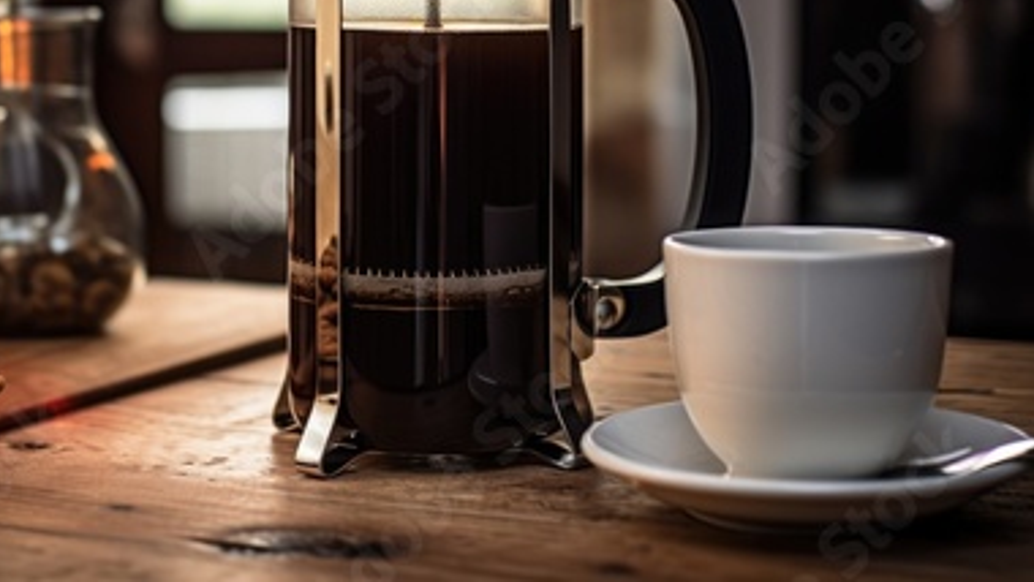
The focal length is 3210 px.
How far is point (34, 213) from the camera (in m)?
1.410
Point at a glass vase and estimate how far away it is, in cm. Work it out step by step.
Location: (25, 189)
Edges: (23, 333), (31, 12)
Size in the image = sqrt((31 - 23)^2 + (333 - 12)^2) = 321 px
Physical size: about 14.2 cm
Distance = focal length * physical size / size in the image = 3210 * 14.2 / 321 = 142.0 cm
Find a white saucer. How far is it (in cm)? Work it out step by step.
Location: (785, 501)
Edges: (594, 463), (1024, 469)
Size in the image = sqrt((1024 - 594)^2 + (469 - 463)^2) = 430 px
Physical size: about 13.6 cm
Distance = focal length * physical size / size in the image = 3210 * 13.6 / 430 = 101.5 cm
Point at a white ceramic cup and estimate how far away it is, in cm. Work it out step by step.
Location: (806, 344)
Edges: (673, 344), (942, 341)
Size in the image = sqrt((942 - 673)^2 + (344 - 341)^2) = 269 px
Physical size: about 8.6 cm
Distance = focal length * physical size / size in the image = 3210 * 8.6 / 269 = 102.6 cm
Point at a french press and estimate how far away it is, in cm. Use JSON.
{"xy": [461, 115], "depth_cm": 112.3}
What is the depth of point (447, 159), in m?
1.123
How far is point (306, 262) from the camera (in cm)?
116.3
